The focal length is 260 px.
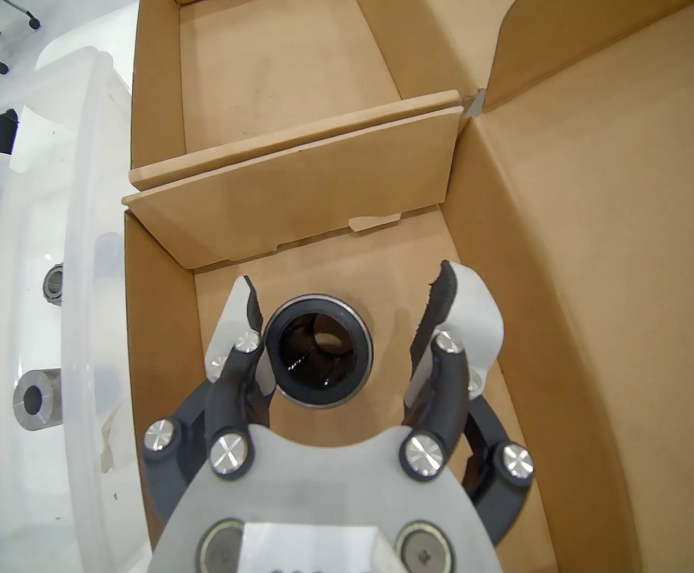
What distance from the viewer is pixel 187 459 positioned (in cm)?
6.6

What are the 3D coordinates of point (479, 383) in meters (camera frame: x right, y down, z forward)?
(0.043, 0.033, 0.079)

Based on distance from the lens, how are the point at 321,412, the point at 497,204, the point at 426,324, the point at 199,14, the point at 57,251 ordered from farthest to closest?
the point at 199,14
the point at 57,251
the point at 321,412
the point at 497,204
the point at 426,324

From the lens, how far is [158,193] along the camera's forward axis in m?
0.146

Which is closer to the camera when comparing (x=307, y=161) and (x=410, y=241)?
(x=307, y=161)

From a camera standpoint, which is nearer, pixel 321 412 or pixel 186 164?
pixel 186 164

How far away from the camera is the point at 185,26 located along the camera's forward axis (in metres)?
0.273

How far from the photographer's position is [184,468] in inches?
2.51

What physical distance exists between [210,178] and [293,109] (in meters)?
0.132

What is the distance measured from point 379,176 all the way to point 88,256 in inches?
6.18

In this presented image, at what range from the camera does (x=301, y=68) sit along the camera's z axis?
24.1 cm

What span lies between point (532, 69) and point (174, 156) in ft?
0.808

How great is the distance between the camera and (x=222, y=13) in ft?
0.892

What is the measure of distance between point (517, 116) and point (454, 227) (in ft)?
0.243

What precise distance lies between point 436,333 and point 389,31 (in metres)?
0.260

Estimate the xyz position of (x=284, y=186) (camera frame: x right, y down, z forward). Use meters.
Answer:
(-0.034, -0.056, 0.157)

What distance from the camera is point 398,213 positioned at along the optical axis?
7.42 inches

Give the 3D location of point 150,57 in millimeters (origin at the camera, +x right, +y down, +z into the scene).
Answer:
(-160, -187, 203)

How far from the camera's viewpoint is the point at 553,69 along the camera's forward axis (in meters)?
0.110

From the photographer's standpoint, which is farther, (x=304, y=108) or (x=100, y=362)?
(x=304, y=108)

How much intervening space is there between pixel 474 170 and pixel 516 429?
0.158 meters

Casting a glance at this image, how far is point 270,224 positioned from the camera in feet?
0.586

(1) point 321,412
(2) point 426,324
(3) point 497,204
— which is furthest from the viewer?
(1) point 321,412
